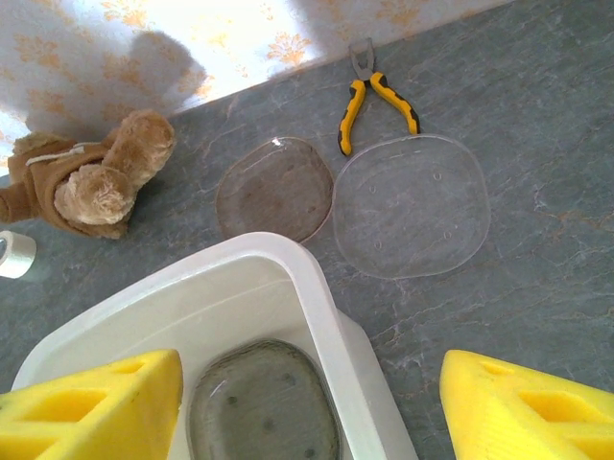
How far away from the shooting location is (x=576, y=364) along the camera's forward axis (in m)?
0.281

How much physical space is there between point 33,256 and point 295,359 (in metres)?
0.486

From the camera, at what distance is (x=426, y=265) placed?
349mm

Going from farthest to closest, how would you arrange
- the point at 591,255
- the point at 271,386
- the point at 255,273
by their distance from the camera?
the point at 271,386
the point at 591,255
the point at 255,273

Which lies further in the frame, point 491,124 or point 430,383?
point 491,124

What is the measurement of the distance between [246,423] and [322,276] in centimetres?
23.2

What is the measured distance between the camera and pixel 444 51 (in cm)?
42.4

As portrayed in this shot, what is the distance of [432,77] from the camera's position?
1.373 feet

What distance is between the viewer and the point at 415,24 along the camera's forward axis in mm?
444

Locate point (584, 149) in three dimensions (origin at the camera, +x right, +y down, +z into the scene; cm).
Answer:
(24.4, -6.9, 33.1)

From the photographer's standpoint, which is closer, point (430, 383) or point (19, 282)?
point (430, 383)

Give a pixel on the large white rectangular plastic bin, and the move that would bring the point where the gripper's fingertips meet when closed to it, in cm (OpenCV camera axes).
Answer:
[240,287], offset (-4.9, 0.7, 16.6)

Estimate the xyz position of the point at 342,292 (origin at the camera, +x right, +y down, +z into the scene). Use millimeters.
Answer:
(32, 65, 371)

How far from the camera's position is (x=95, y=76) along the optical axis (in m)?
0.499

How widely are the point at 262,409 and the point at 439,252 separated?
0.222 metres

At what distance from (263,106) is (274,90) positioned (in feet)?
0.091

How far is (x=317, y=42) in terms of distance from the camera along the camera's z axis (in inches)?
18.32

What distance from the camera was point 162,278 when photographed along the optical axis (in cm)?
23.4
